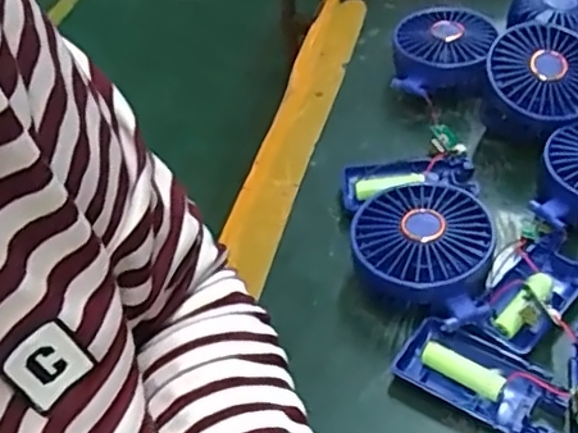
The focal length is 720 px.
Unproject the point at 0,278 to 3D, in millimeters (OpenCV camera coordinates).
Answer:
(-82, 18, 230)

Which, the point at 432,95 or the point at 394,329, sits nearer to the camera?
the point at 394,329

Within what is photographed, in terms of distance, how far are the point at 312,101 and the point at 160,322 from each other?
1.006 ft

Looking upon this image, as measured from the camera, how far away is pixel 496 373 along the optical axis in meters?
0.38

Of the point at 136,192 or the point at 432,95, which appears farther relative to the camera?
the point at 432,95

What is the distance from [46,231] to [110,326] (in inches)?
1.73

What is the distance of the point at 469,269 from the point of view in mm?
409

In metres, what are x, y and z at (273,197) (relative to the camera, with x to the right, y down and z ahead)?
(-0.010, -0.013, 0.529)

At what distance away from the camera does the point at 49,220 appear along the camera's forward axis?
0.24 metres

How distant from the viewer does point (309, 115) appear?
593mm

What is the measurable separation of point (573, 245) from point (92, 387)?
31.1cm

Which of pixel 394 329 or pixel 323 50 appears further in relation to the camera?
pixel 323 50

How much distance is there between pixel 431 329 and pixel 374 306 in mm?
42

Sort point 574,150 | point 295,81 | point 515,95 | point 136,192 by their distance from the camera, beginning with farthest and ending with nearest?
point 295,81
point 515,95
point 574,150
point 136,192

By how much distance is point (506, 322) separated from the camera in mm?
405

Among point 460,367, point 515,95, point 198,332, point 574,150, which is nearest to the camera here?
point 198,332

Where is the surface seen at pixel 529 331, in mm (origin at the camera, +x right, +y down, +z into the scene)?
(139, 67, 400)

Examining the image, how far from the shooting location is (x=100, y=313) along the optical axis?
0.26 m

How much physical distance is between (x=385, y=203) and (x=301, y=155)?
0.12 m

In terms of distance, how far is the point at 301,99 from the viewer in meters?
0.60

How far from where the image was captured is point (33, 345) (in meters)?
0.24

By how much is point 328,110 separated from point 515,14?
0.630 feet

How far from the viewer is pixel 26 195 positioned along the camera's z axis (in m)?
0.23
